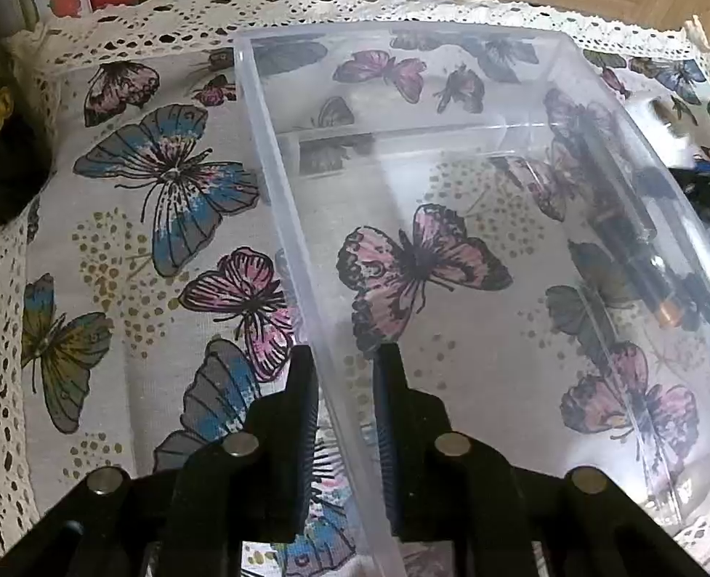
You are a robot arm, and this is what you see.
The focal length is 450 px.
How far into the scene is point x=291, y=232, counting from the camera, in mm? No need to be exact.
112
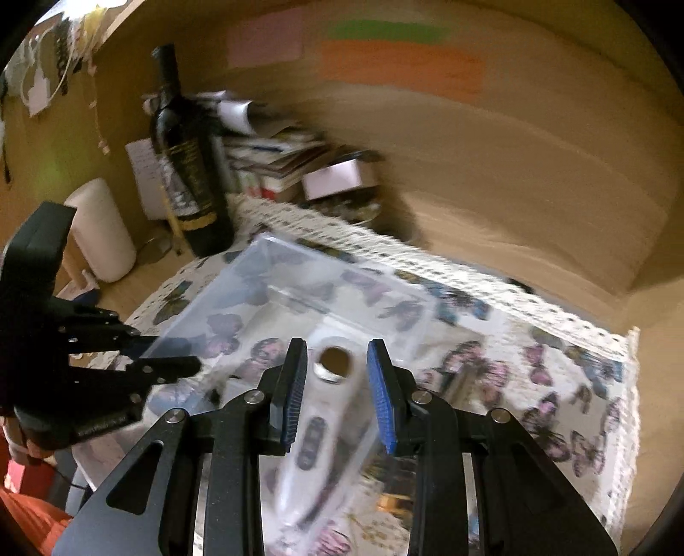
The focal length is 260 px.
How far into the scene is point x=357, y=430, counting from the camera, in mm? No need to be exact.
189
